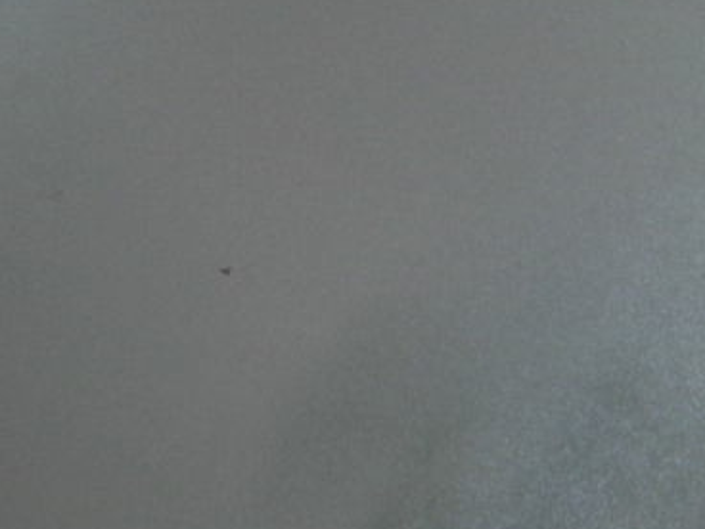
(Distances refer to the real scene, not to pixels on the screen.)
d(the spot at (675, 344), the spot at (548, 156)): 65 millimetres.
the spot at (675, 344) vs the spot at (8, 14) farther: The spot at (8, 14).
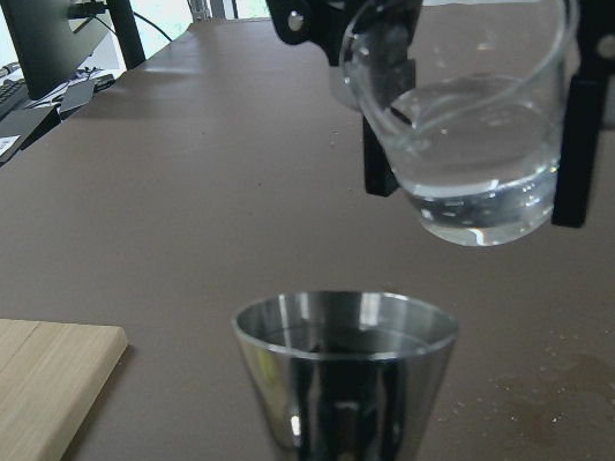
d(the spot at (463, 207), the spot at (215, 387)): 251 millimetres.
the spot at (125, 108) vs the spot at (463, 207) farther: The spot at (125, 108).
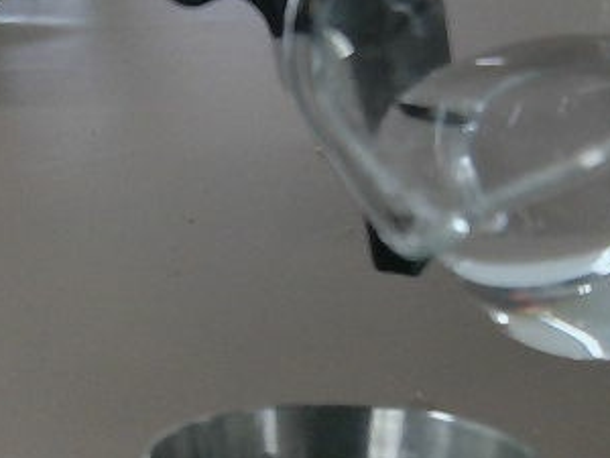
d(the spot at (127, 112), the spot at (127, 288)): 250 millimetres.
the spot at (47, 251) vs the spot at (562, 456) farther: The spot at (47, 251).
